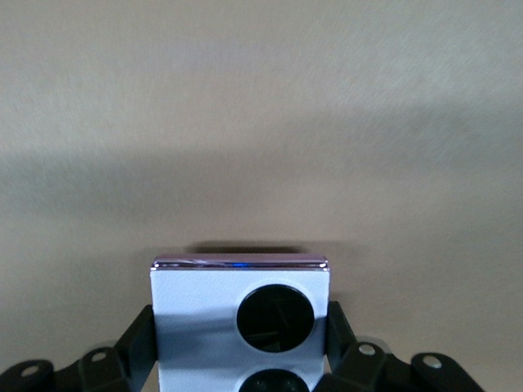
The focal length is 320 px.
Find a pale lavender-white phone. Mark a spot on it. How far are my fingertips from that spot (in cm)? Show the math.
Where the fingertips would meet: pixel (242, 312), depth ~ 16.4 cm
Pale lavender-white phone: pixel (240, 314), depth ~ 12.6 cm
Forward = object depth - fingertip depth = 12.6 - 16.4 = -3.8 cm
Right of the fingertips ~ 0.2 cm
Down from the fingertips ~ -1.3 cm
Total distance = sqrt(forward**2 + right**2 + down**2) = sqrt((-3.8)**2 + 0.2**2 + (-1.3)**2) = 4.0 cm
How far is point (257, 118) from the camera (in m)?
0.14
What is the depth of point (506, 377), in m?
0.17
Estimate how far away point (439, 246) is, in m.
0.15
